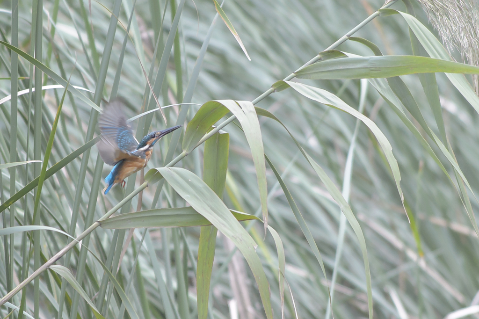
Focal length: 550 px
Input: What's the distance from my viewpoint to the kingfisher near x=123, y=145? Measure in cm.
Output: 102.0
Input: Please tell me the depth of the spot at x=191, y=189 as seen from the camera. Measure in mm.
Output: 769
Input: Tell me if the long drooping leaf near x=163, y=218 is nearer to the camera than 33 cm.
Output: No.
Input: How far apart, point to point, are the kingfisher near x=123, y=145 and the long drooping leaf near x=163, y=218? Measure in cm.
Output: 27.1
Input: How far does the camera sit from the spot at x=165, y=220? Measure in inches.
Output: 31.3
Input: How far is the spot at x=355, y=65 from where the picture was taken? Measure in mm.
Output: 808
